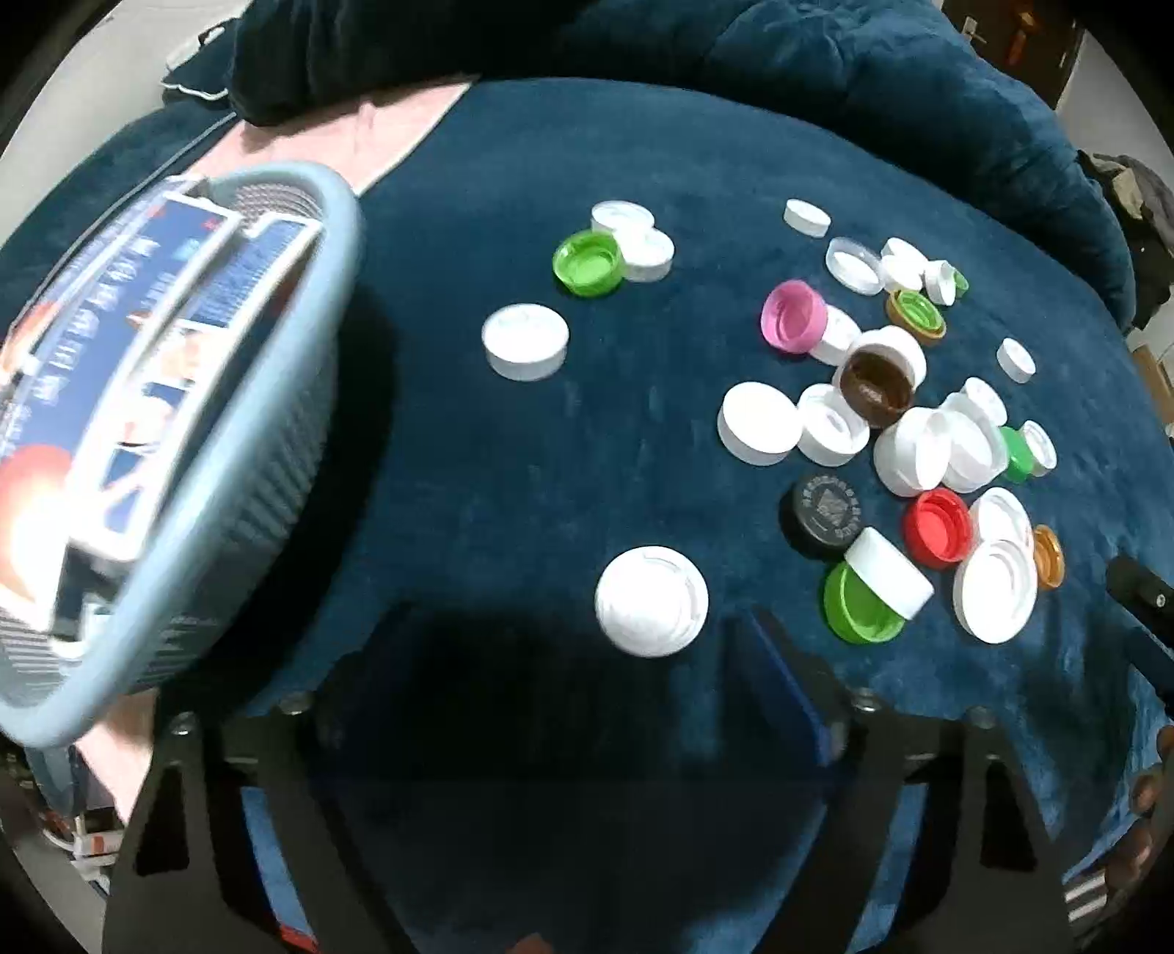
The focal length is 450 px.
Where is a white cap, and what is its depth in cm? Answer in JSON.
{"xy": [651, 600], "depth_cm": 11.9}
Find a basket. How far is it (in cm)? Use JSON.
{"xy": [221, 456], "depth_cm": 6.6}
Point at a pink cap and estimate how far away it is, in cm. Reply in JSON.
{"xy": [793, 314], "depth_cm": 16.3}
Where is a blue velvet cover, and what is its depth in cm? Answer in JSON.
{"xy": [588, 412], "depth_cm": 15.4}
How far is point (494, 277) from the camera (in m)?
0.186
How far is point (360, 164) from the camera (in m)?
0.256
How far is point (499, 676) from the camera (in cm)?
11.5
